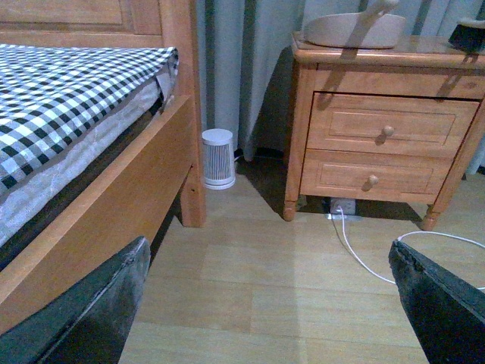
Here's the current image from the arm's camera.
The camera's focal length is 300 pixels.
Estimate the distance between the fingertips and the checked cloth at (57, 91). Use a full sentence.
The separation between the fingertips and the checked cloth at (57, 91) measures 348 mm.
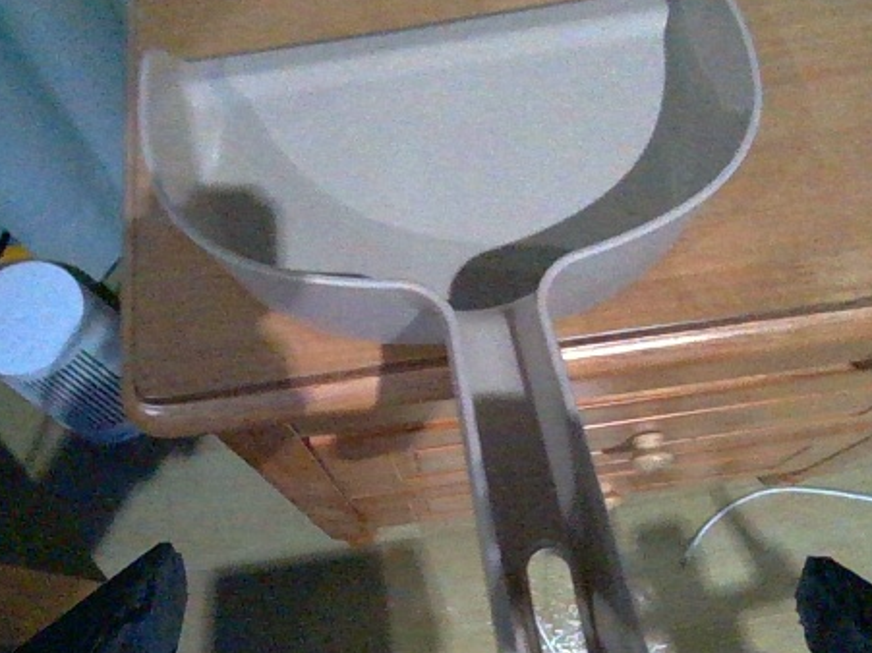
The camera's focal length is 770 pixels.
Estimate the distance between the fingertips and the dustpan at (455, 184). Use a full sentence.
The separation between the fingertips and the dustpan at (455, 184) measures 246 mm.
